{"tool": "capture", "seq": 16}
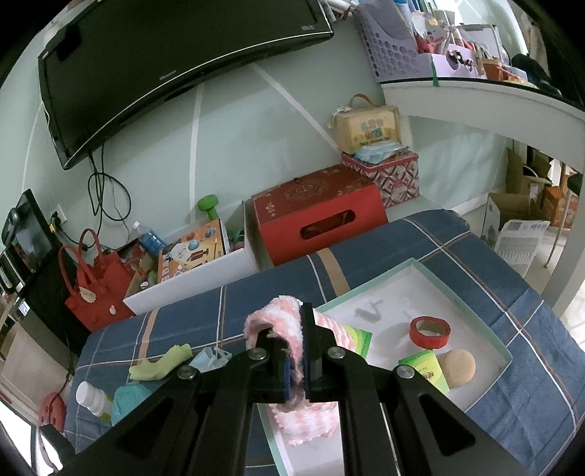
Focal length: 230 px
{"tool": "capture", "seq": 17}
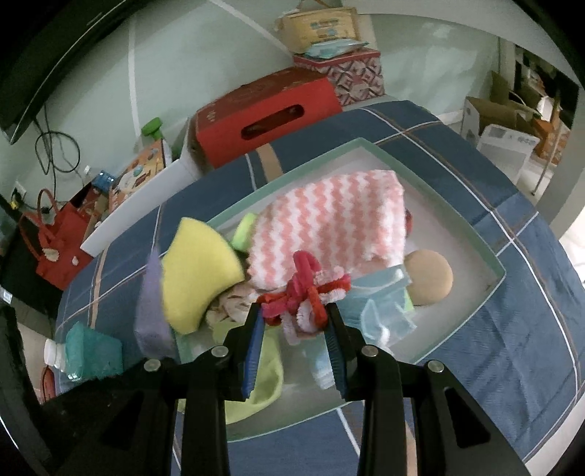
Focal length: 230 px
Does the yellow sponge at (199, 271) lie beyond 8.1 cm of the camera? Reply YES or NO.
YES
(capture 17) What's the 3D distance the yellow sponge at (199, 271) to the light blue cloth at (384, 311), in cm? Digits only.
14.8
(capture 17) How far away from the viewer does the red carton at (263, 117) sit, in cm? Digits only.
43.8
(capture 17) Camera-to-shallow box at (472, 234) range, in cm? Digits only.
15.9
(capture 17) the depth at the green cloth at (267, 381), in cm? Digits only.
16.9
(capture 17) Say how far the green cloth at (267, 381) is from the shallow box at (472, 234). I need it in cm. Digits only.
22.8
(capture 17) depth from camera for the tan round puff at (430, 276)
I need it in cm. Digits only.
16.5
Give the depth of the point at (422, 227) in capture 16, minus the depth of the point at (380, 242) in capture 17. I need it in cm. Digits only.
27.3
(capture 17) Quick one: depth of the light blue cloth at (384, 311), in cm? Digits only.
12.7
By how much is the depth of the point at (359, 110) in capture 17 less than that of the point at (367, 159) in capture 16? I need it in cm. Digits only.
22.9
